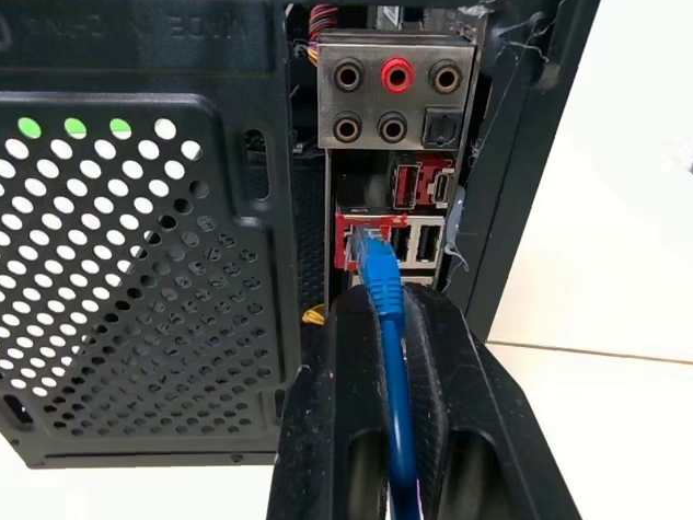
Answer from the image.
Query: The surface at (396, 498) and the surface at (520, 187): which one is nearer to the camera?
Result: The surface at (396, 498)
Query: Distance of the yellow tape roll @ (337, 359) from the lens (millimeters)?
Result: Yellow tape roll not found
Query: Locate a red-framed port and estimate the distance from the camera (millimeters).
Result: (345, 227), 130 millimetres
